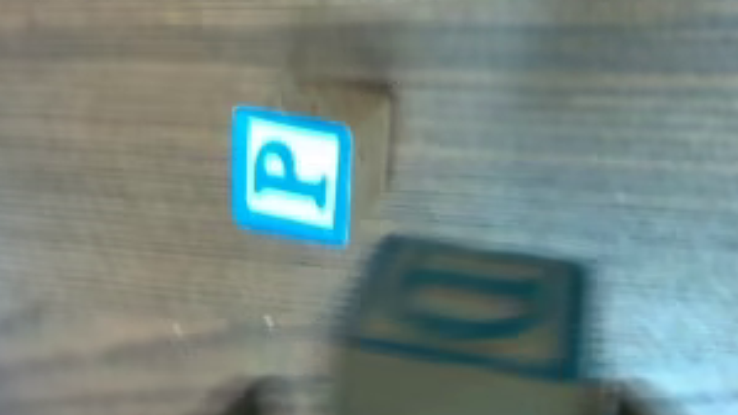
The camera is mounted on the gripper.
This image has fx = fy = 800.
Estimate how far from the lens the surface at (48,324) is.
27.9 cm
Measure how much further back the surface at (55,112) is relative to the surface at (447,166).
3.5 cm
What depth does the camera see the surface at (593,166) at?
19.6 cm
